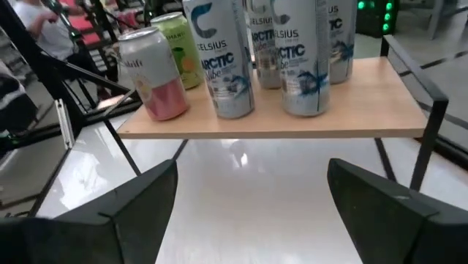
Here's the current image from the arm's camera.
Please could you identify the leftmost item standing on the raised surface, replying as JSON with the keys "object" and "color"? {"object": "can", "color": "white and pink"}
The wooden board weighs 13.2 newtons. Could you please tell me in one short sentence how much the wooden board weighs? The wooden board weighs 13.2 newtons.
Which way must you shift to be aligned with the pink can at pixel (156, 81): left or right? left
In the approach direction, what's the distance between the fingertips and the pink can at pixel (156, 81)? 0.22 metres
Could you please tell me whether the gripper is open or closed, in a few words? It is open.
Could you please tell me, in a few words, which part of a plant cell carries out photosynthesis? The chloroplast.
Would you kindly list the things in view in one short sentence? I can see several drink cans on a wooden shelf, a black metal frame, two dark gripper fingers and a shiny pale floor.
